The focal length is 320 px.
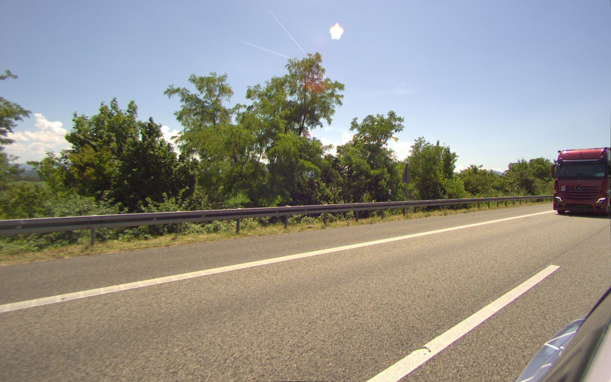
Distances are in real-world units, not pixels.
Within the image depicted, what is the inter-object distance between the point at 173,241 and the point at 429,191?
62.4ft

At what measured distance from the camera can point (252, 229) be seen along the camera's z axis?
1083cm

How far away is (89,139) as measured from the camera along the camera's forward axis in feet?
41.0

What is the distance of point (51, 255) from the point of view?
657cm

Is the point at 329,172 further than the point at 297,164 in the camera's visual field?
Yes

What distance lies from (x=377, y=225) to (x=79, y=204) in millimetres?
10211

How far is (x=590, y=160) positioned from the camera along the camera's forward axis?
18.3m

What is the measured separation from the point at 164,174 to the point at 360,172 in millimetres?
11647

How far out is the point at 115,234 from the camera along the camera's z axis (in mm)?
10002

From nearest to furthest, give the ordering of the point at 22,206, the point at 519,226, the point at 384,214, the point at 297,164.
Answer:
the point at 22,206 < the point at 519,226 < the point at 297,164 < the point at 384,214

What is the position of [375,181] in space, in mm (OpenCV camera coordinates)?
(4553, -344, 19467)

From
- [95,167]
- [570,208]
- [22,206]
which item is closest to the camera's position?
[22,206]

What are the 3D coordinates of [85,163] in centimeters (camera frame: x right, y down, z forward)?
(-825, -89, 1206)

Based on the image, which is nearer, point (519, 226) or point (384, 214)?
point (519, 226)

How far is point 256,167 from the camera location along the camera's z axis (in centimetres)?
1669

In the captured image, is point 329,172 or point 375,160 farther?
point 375,160

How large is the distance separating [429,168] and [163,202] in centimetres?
1910

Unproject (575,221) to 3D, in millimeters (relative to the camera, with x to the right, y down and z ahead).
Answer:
(12353, 1467, 14231)

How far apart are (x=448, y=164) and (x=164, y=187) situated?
2288 centimetres

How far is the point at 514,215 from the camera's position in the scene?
54.6 ft

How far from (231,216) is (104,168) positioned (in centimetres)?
564

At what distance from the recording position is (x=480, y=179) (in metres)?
33.0

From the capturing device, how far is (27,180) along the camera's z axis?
11512 mm
